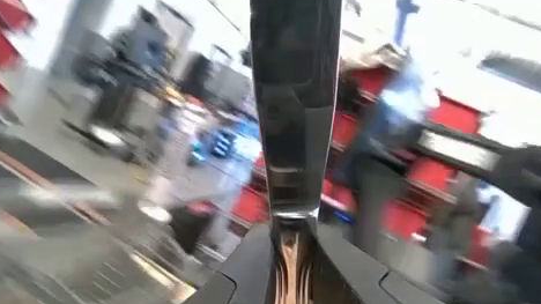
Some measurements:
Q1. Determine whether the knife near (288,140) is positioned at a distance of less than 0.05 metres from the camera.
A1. No.

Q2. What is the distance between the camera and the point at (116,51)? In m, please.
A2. Approximately 3.91 metres.

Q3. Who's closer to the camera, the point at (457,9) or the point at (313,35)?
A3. The point at (313,35).

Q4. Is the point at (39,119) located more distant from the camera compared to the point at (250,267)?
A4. Yes.

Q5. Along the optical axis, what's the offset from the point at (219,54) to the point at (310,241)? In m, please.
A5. Approximately -4.60 metres.

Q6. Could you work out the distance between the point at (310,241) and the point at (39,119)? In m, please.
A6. Approximately 4.22 metres.

